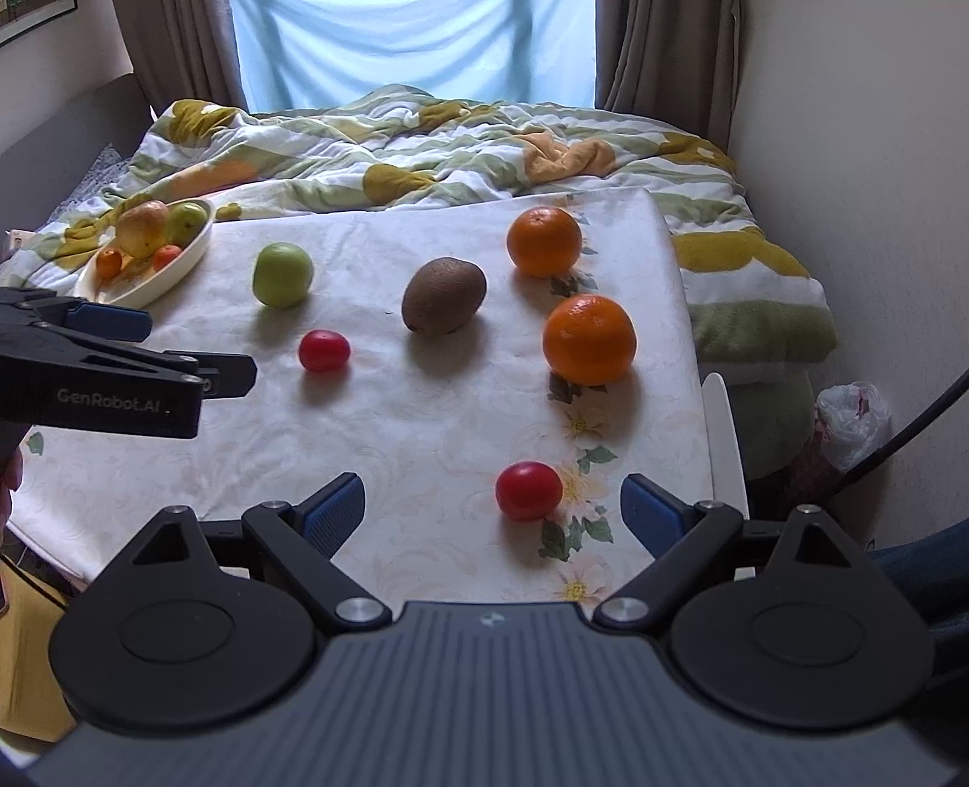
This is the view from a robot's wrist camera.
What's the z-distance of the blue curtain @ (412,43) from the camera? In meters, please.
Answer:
about 1.215 meters
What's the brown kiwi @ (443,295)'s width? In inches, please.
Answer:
about 2.0 inches
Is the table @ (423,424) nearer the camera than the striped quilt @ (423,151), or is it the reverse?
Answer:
the table
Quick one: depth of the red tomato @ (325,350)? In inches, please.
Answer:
about 10.9 inches
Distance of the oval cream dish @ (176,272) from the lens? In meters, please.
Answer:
about 0.346 meters
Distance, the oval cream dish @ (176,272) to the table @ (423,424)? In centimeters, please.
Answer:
about 29.9 centimeters
